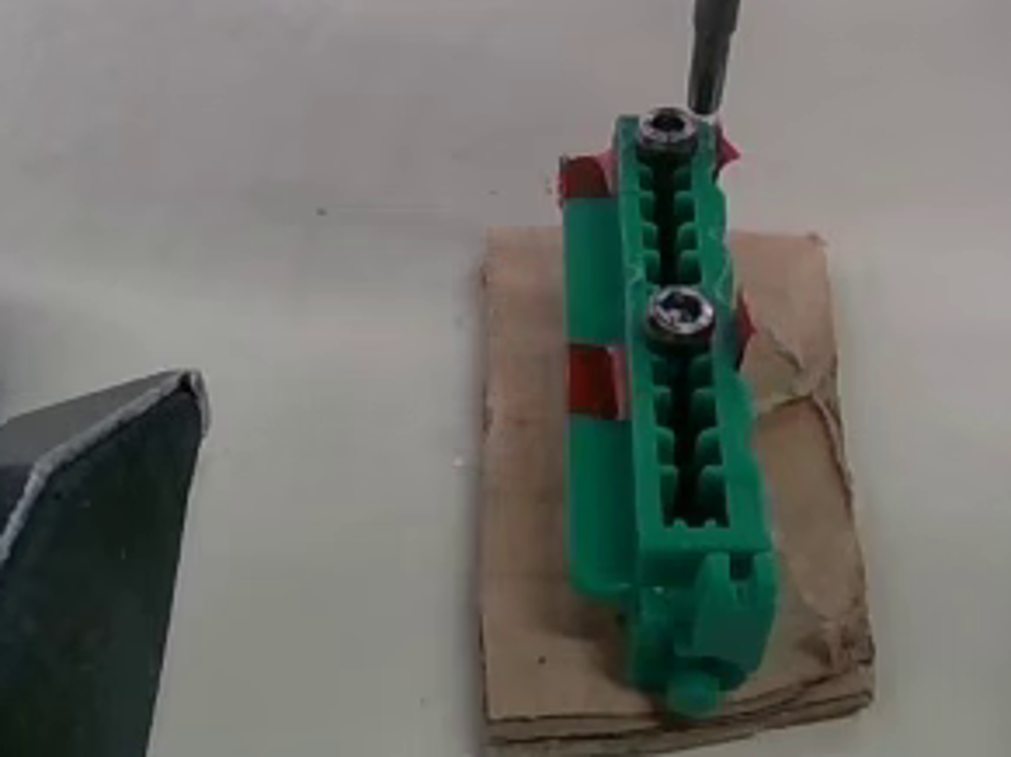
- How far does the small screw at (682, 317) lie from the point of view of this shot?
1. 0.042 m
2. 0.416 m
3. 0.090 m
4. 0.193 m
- 3.
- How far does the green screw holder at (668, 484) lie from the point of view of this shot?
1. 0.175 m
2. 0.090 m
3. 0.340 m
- 2.
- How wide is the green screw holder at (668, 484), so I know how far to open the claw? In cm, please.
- 1.3 cm.
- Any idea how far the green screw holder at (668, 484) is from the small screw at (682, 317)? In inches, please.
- 0.4 in.
